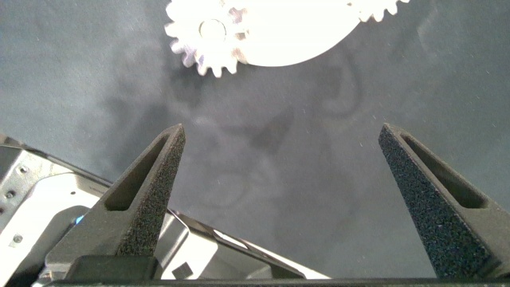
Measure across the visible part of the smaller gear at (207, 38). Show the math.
Real span ≈ 4.4 cm
Edge pixels: (177, 38), (244, 38)
Apparent span = 244 - 177 = 67 px
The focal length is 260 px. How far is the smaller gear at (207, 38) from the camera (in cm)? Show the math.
Distance = focal length · real span / apparent span = 260 · 4.4 / 67 = 17.1 cm
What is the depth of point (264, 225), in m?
0.311
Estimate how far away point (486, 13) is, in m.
0.179
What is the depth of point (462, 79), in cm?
20.7
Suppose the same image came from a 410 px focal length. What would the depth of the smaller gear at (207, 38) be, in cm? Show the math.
Distance = focal length · real span / apparent span = 410 · 4.4 / 67 = 26.9 cm
